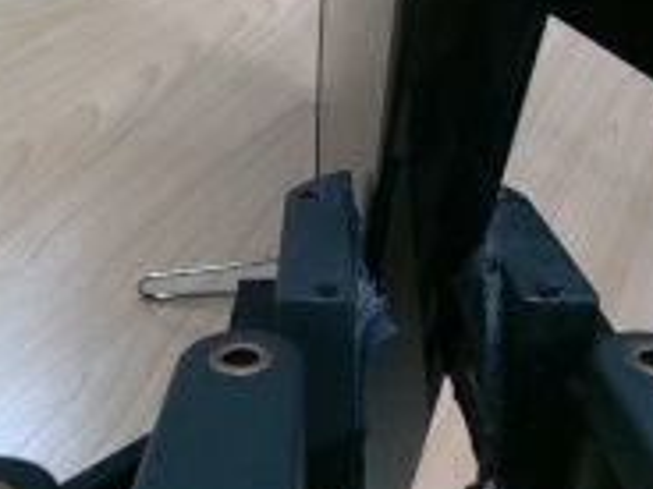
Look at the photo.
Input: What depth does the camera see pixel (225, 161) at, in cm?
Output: 37.3 cm.
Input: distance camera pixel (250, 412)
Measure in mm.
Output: 68 mm.
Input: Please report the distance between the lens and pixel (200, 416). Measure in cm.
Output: 6.7 cm.
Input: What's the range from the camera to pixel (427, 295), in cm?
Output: 9.0 cm.
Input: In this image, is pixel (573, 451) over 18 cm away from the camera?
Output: No.
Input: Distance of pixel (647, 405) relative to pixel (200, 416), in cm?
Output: 3.9 cm.
